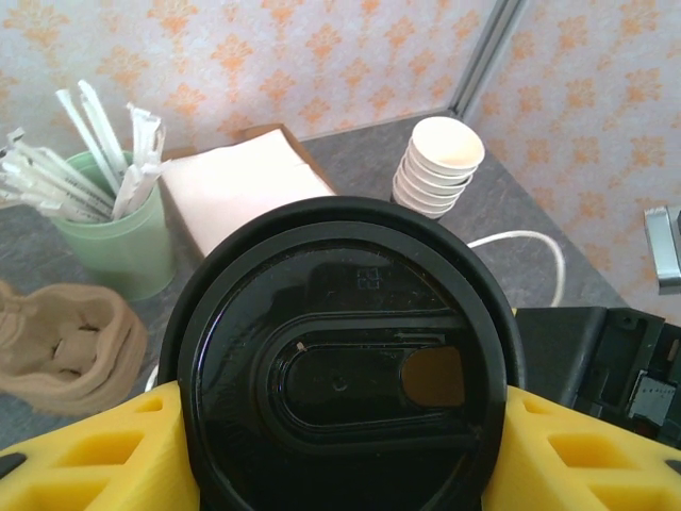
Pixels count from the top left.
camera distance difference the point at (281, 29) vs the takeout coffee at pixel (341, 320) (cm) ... 49
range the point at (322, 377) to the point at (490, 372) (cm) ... 3
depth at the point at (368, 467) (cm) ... 9
